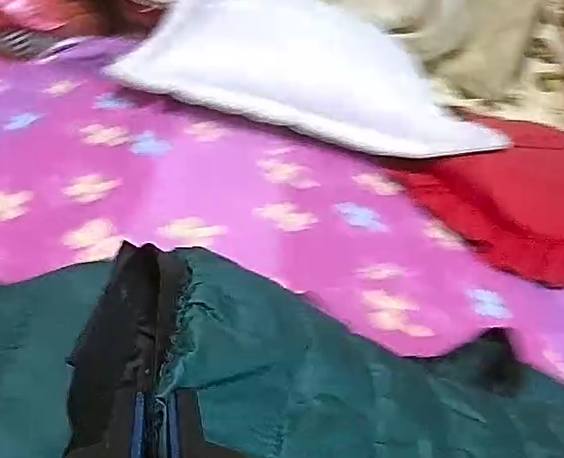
<question>If you measured straight from the surface at (x=561, y=204) to the surface at (x=288, y=98) with a ruler, what would you get? Reply in plain English.</question>
<answer>approx 0.320 m</answer>
<question>From where this photo was taken, how far away is the surface at (x=288, y=98)? Reply in plain English.</question>
<answer>About 0.560 m from the camera.</answer>
<question>Quick one: depth of the surface at (x=520, y=415)? Reply in plain English.</question>
<answer>Close to 0.281 m.</answer>
<question>distance camera the surface at (x=98, y=2)
Reply in plain English.</question>
<answer>About 0.699 m.</answer>
<question>Could you estimate how far the surface at (x=558, y=171) is from the camera? Reply in plain English.</question>
<answer>About 0.562 m from the camera.</answer>
